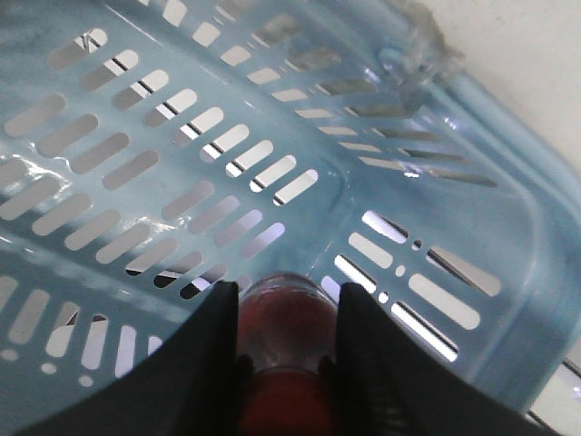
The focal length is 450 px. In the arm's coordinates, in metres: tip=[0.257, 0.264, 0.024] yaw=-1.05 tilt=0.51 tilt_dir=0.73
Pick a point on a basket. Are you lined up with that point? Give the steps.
Basket: at (192, 144)
Going straight down, the gripper lands at: (289, 315)
Error right in the picture ≈ -0.072 m
Error up in the picture ≈ 0.083 m
Picture right, in the arm's axes = (cos(yaw), sin(yaw)) = (cos(-1.05), sin(-1.05)) = (0.498, -0.867)
Picture up, in the arm's axes = (-sin(yaw), cos(yaw)) = (0.867, 0.498)
Move = error right × picture right + error up × picture up = -0.072 × (0.498, -0.867) + 0.083 × (0.867, 0.498) = (0.036, 0.104) m
Goal = tip + move = (0.257, 0.264) + (0.036, 0.104) = (0.293, 0.368) m
Distance to move = √(0.036² + 0.104²) = 0.110 m
Lined up (within 0.02 m)? 0.110 ≥ 0.02, so no
